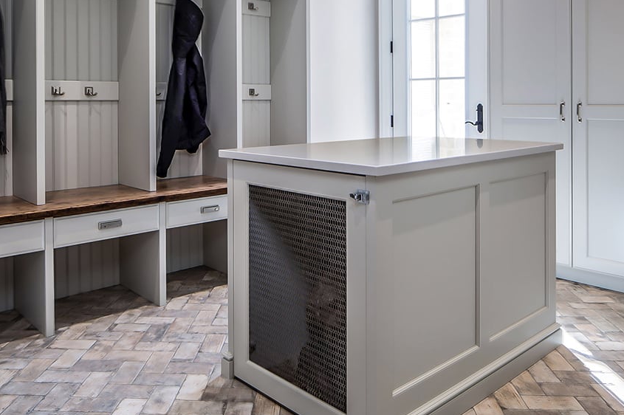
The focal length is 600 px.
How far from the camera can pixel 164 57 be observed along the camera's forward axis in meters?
3.62

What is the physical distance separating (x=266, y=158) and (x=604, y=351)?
1.69 metres

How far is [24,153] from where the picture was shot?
2.88 metres

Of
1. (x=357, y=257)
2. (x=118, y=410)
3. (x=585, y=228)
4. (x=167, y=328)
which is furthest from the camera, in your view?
(x=585, y=228)

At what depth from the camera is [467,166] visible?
2023 millimetres

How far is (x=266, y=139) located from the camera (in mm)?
4233

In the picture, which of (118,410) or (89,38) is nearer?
(118,410)

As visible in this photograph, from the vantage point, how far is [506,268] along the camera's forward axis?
2.28 meters

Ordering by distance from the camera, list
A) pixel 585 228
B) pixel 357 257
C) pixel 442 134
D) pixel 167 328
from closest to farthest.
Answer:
pixel 357 257 → pixel 167 328 → pixel 585 228 → pixel 442 134

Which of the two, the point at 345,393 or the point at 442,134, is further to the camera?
the point at 442,134

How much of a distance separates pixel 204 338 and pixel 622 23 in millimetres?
2645

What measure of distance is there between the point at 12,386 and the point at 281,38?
108 inches

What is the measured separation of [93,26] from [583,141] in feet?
9.16

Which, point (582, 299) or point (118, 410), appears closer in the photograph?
point (118, 410)

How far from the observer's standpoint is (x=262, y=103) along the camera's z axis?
4.18 m

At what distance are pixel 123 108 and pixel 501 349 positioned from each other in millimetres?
2359

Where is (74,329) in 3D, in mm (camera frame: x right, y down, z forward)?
(-1132, 583, 2855)

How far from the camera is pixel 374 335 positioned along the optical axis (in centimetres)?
175

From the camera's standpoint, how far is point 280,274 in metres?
2.08

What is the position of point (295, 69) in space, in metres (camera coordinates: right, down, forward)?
(-0.12, -0.94, 4.01)

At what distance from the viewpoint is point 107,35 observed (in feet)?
11.0

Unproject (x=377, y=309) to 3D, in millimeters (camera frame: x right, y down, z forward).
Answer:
(189, 292, 1742)

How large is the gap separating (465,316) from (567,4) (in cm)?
210
